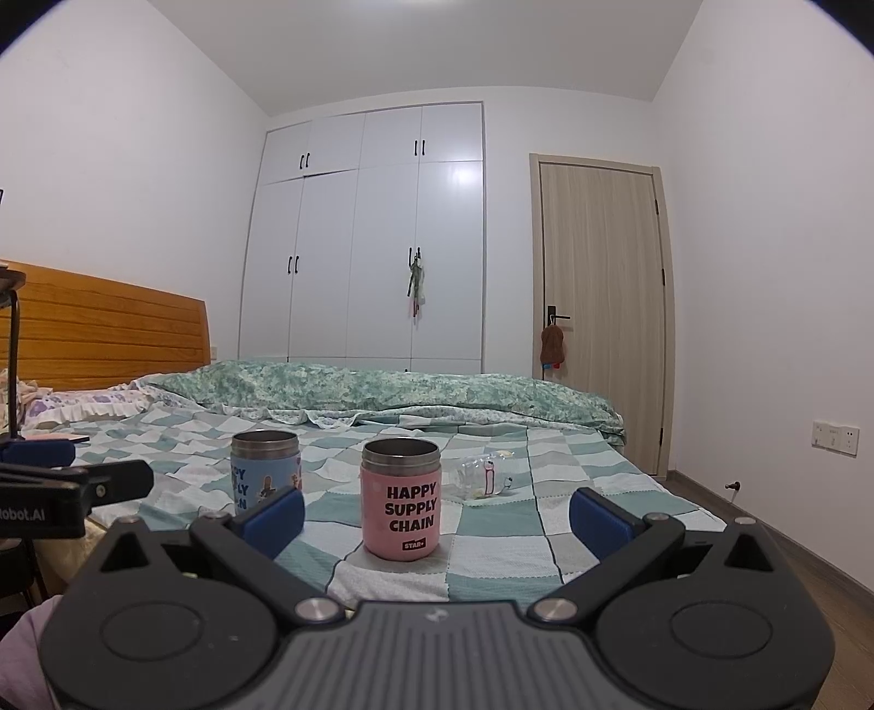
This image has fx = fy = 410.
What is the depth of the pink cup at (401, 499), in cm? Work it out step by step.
True size ≈ 7.7 cm
Endpoints: (361, 499), (441, 499)
Apparent size = 441 - 361 = 80 px
Depth = focal length * true size / apparent size = 410 * 7.7 / 80 = 39.5 cm
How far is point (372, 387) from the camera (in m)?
1.333
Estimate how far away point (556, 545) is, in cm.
38.7
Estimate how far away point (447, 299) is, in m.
2.426
